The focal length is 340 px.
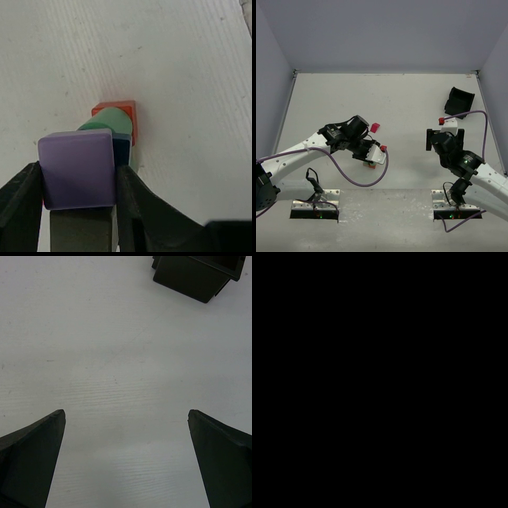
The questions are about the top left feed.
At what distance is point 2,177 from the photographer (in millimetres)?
296

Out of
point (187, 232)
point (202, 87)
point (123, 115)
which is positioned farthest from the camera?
point (202, 87)

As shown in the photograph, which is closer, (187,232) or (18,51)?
(187,232)

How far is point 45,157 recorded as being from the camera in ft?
0.451

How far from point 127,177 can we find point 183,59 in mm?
155

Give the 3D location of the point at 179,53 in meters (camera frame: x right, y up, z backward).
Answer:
(0.039, 0.054, -0.258)

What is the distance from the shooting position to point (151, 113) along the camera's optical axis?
26.9 centimetres

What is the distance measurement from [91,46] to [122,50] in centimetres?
2.4

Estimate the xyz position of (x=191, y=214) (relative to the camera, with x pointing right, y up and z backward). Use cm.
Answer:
(5.3, -7.2, -28.1)

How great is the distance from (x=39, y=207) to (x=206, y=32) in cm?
18.0

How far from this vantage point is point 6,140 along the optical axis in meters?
0.289

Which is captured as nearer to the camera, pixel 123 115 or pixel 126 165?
pixel 126 165

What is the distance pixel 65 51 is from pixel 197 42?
10.1 cm

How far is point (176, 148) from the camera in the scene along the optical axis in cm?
27.2

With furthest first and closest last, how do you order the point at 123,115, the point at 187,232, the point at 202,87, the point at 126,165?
the point at 202,87, the point at 123,115, the point at 126,165, the point at 187,232

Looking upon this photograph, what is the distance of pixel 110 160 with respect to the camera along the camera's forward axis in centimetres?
13.8

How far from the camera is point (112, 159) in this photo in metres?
0.139

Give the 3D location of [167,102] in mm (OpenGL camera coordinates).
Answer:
(31, 18, -266)

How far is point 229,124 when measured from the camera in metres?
0.263

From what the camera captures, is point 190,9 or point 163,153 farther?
point 163,153

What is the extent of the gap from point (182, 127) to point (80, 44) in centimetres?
10.2

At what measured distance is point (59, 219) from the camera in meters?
0.147

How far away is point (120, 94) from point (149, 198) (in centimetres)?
17.3
